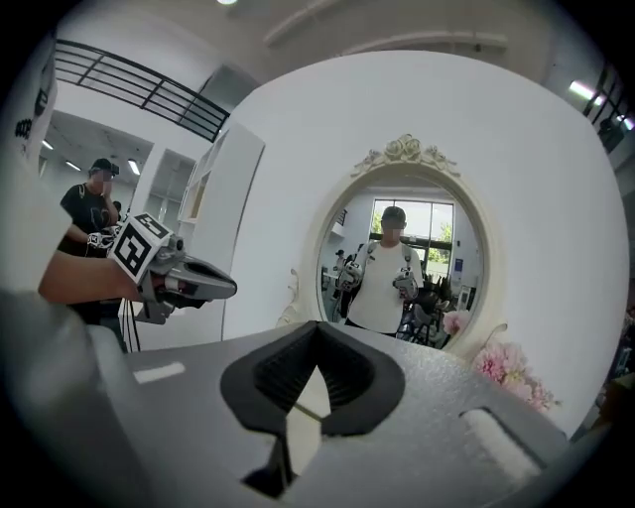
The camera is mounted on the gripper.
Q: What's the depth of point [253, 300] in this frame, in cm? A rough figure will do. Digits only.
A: 65
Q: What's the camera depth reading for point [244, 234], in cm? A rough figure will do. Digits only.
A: 80
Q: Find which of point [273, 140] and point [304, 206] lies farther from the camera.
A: point [273, 140]
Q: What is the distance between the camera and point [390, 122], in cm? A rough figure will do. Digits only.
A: 39
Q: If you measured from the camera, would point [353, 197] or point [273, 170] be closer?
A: point [353, 197]
